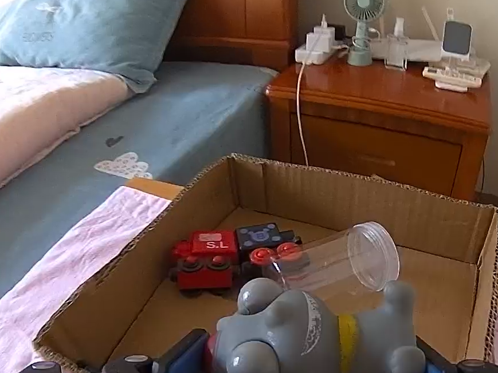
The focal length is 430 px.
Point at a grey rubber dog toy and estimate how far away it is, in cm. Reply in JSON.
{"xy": [287, 358], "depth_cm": 10.4}
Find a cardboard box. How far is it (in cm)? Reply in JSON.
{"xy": [128, 309], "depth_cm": 30.1}
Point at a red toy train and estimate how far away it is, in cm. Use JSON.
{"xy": [207, 260], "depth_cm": 32.0}
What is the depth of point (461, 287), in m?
0.34
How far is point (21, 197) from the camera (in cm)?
61.0
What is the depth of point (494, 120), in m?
1.12
